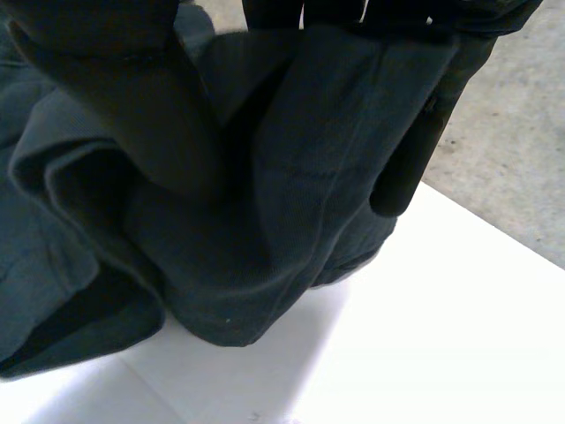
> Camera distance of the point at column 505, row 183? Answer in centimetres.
Around 53.1 centimetres.
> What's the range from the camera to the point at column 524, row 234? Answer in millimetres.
Depth: 537 millimetres.
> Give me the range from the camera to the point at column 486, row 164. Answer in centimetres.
Somewhere near 53.6 centimetres.
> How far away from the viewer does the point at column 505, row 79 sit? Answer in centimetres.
Looks like 49.6 centimetres.
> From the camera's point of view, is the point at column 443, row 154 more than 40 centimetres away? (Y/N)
Y.
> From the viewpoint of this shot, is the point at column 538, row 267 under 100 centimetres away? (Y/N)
Y.
